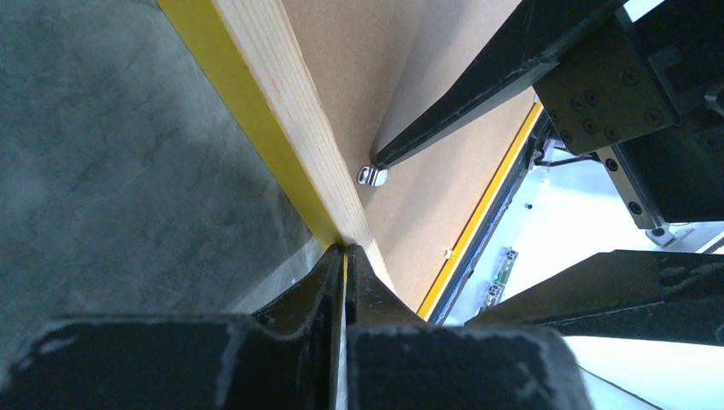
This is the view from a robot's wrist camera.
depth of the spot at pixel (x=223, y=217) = 0.111m
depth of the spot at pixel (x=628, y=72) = 0.114m
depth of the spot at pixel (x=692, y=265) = 0.111m
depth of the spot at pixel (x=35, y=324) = 0.078m
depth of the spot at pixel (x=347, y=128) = 0.142m
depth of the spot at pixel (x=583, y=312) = 0.118m
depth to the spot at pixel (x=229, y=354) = 0.032m
